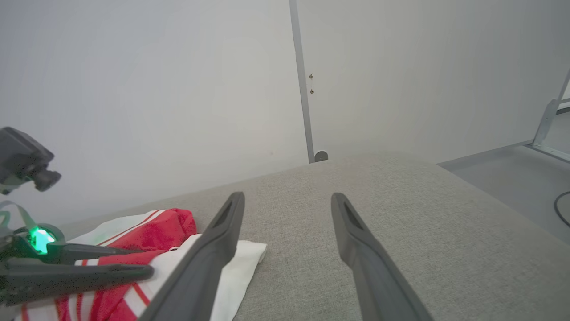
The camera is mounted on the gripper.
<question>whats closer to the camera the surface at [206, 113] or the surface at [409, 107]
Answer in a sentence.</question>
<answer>Looking at the surface at [206, 113] and the surface at [409, 107], the camera sits closer to the surface at [206, 113].</answer>
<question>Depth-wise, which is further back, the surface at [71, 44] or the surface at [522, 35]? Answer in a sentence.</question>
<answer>Between the surface at [71, 44] and the surface at [522, 35], the object deeper in the scene is the surface at [522, 35].</answer>
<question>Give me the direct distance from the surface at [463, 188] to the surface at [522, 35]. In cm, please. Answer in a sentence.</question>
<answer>The distance of the surface at [463, 188] from the surface at [522, 35] is about 74.4 centimeters.</answer>
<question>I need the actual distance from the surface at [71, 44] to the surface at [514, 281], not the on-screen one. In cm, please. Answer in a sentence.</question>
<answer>The actual distance between the surface at [71, 44] and the surface at [514, 281] is close to 72.1 centimeters.</answer>
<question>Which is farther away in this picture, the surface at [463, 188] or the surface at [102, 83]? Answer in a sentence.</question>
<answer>Between the surface at [463, 188] and the surface at [102, 83], the greater distance from the camera belongs to the surface at [102, 83].</answer>
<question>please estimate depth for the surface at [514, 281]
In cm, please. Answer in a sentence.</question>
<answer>The distance from the camera to the surface at [514, 281] is 17.6 centimeters.</answer>
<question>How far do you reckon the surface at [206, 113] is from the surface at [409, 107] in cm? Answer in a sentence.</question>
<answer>A string stretched from the surface at [206, 113] to the surface at [409, 107] would measure 58.3 centimeters.</answer>
